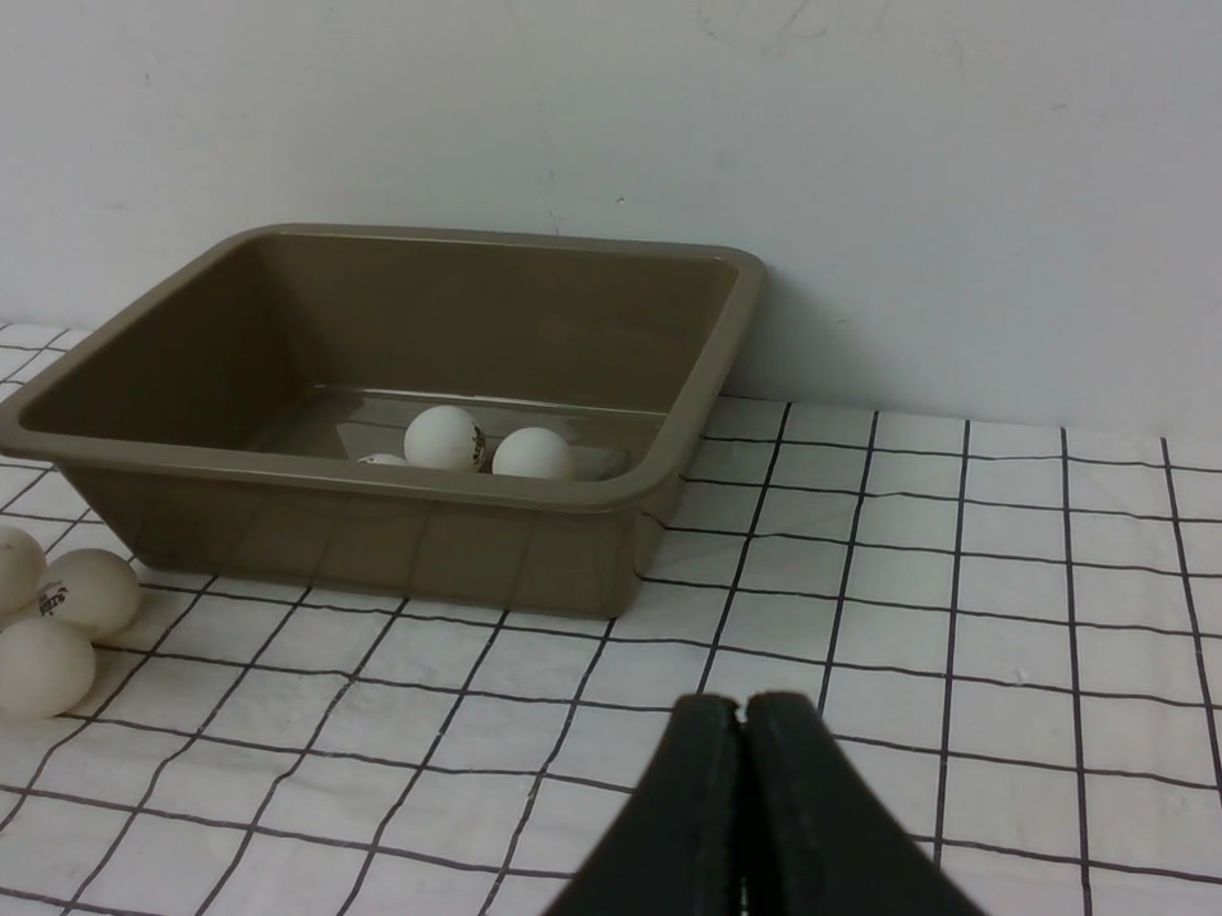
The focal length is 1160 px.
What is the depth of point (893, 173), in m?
0.556
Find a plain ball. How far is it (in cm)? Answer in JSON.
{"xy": [40, 655], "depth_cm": 45.6}
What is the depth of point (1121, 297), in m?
0.563
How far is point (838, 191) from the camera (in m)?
0.568
